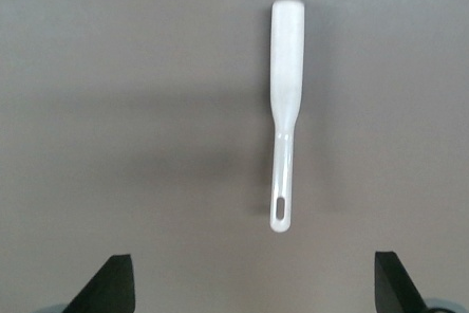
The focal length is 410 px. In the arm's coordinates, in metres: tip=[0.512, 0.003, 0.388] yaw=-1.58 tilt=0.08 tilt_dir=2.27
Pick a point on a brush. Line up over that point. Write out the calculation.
Brush: pixel (284, 98)
Going straight down, the gripper lands at: (287, 110)
Gap right in the picture ≈ -0.004 m
Gap up in the picture ≈ 0.015 m
Picture right, in the arm's axes = (cos(yaw), sin(yaw)) = (cos(-1.58), sin(-1.58)) = (-0.009, -1.000)
Picture up, in the arm's axes = (-sin(yaw), cos(yaw)) = (1.000, -0.009)
Move = gap right * picture right + gap up * picture up = -0.004 * (-0.009, -1.000) + 0.015 * (1.000, -0.009) = (0.015, 0.004) m
Target = tip + move = (0.512, 0.003) + (0.015, 0.004) = (0.527, 0.007) m
Length of the move = sqrt(0.015^2 + 0.004^2) = 0.016 m
Lined up to begin with (within 0.02 m)? 0.016 < 0.02, so yes
